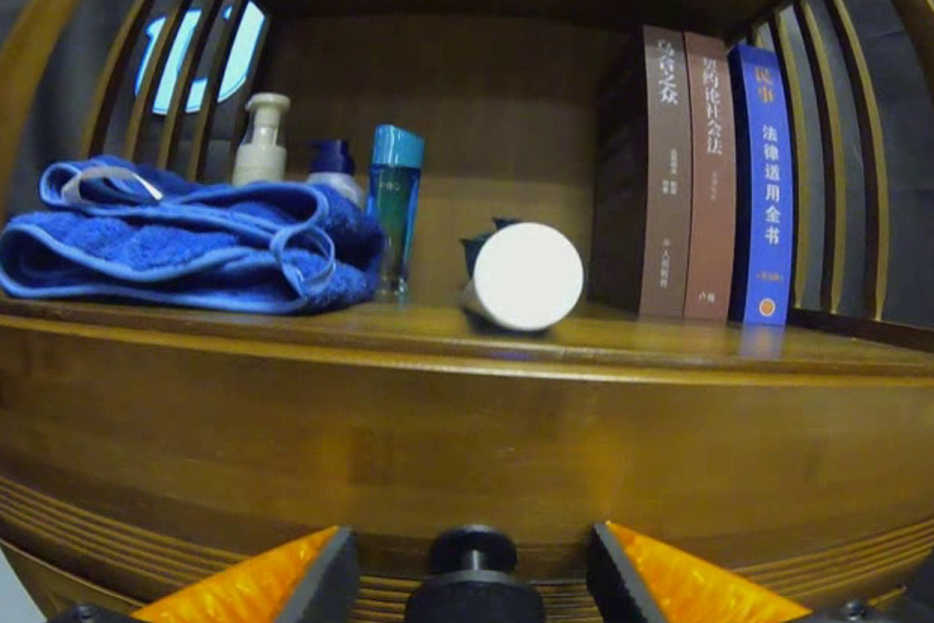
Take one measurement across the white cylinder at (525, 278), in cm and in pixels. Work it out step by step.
Real size ≈ 4.0 cm
Opposite edges: (469, 272), (584, 285)
Size in pixels = √((584 - 469)² + (285 - 272)²) = 116 px
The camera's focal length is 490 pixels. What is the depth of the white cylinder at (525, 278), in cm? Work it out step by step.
Distance from the camera = focal length · real size / size in pixels = 490 · 4.0 / 116 = 16.9 cm
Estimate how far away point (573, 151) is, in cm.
45.9
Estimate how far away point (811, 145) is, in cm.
31.3
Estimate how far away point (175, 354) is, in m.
0.128
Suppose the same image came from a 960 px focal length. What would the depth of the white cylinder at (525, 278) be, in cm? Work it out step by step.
Distance from the camera = focal length · real size / size in pixels = 960 · 4.0 / 116 = 33.1 cm
